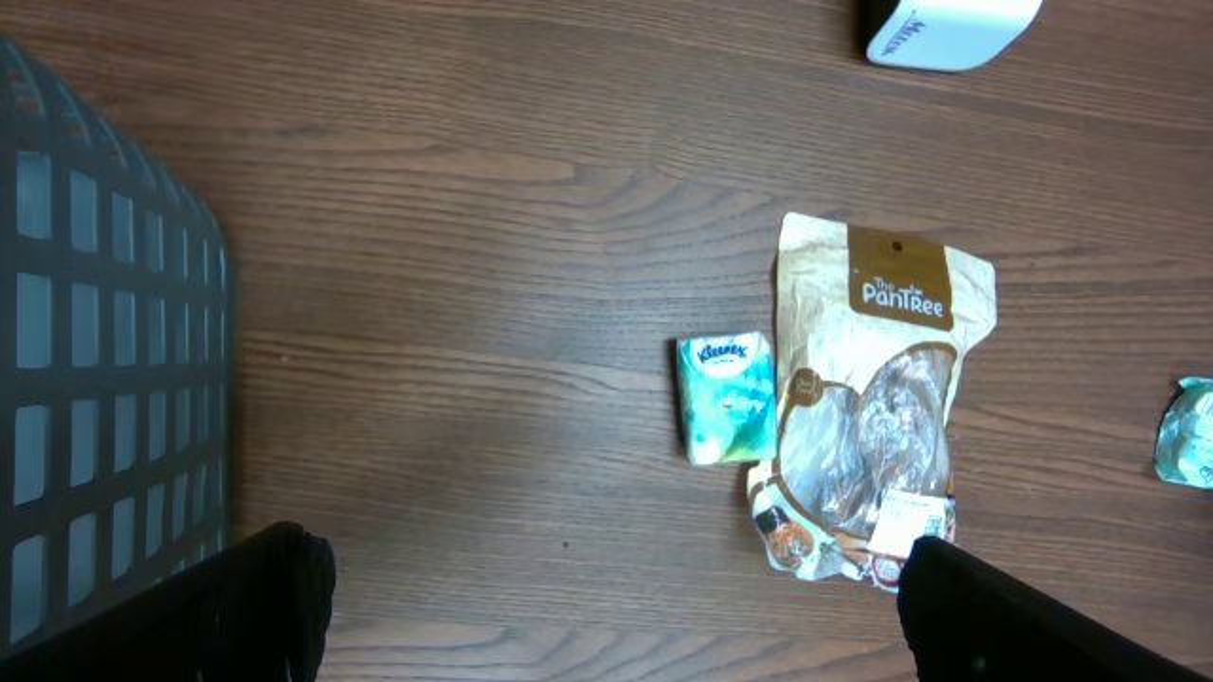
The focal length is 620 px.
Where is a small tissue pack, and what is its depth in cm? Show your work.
Pixel: (726, 396)
Edge pixels: (719, 336), (730, 463)
Apparent span = sqrt((730 - 719)^2 + (463 - 336)^2) = 127 px
True span: about 7.5 cm
Depth = focal length * true span / apparent span = 620 * 7.5 / 127 = 36.6 cm
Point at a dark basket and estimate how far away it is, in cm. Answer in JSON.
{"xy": [114, 379], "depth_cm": 21.3}
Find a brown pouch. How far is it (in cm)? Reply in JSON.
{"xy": [872, 396], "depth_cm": 37.6}
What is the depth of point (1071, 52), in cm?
43.8
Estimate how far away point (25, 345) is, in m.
0.167
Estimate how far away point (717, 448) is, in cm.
36.2
